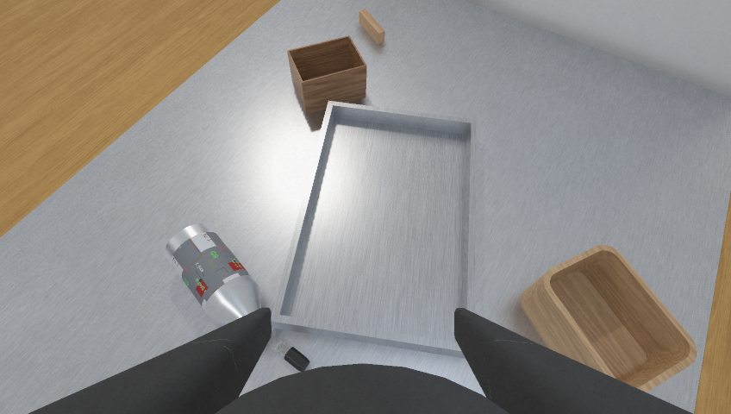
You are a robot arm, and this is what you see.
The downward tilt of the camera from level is 60°.
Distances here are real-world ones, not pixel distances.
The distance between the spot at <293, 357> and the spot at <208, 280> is 12 centimetres.
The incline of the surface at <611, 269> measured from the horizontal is 90°.
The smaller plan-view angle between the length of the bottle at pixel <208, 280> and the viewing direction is 45°.
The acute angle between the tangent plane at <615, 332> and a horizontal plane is 0°.
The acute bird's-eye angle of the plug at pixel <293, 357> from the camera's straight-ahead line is 57°.
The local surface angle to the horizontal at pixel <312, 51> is 90°.
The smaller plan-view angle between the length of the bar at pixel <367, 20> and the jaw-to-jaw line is 60°.
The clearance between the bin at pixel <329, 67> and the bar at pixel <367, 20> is 8 centimetres.
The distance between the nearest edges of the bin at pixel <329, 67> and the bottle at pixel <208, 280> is 23 centimetres.
